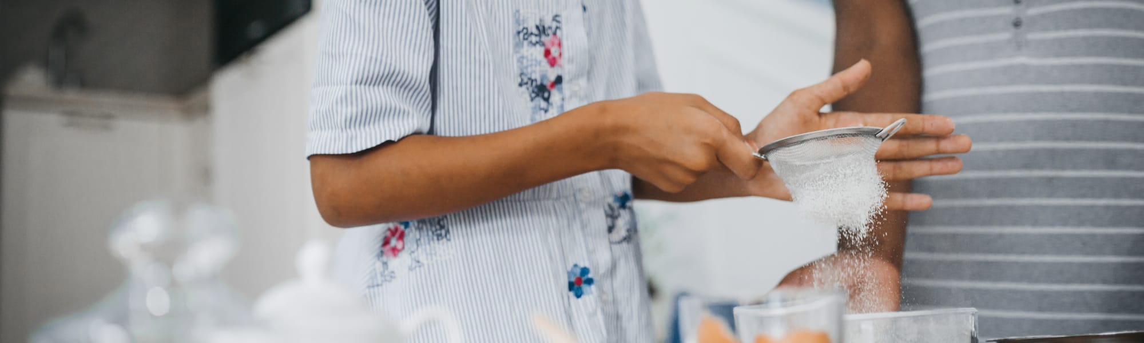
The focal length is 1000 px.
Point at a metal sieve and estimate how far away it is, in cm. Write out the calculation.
Pixel: (828, 143)
Opposite edges: (755, 155), (905, 123)
Size in the image = √((905 − 755)² + (155 − 123)²) = 153 px
Actual size ≈ 8.5 cm
Distance from the camera = focal length × actual size / size in the image = 1000 × 8.5 / 153 = 55.6 cm
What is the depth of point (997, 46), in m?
0.656
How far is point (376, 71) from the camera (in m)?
0.561
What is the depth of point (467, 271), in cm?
61.0
